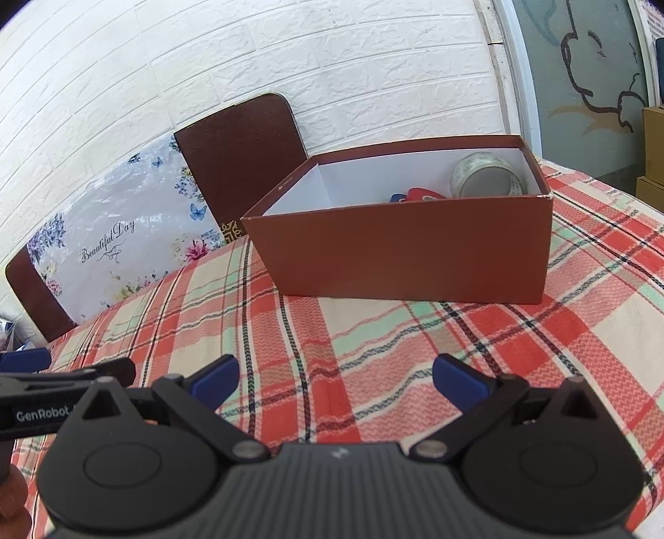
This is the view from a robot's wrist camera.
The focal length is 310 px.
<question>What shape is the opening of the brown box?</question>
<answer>Roughly rectangular</answer>
<question>Quick one: depth of the plaid tablecloth @ (374, 340)?</question>
<answer>0.252 m.</answer>
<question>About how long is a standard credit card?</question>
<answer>About 8.6 centimetres</answer>
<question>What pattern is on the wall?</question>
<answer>White brick pattern</answer>
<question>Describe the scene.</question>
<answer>A brown box with a white interior sits on a red plaid cloth, holding a clear round item and something red and blue. Behind it are a white wall, a dark brown panel and a floral item with writing on it. Black gripper jaws with blue pads reach in from the bottom of the view.</answer>
<question>What is the Euclidean distance between the brown open box @ (407, 248) and the plaid tablecloth @ (374, 340)?</question>
<answer>0.079 m.</answer>
<question>Report the point-to-point distance between the point at (142, 367) and the point at (228, 133).</question>
<answer>0.391 m.</answer>
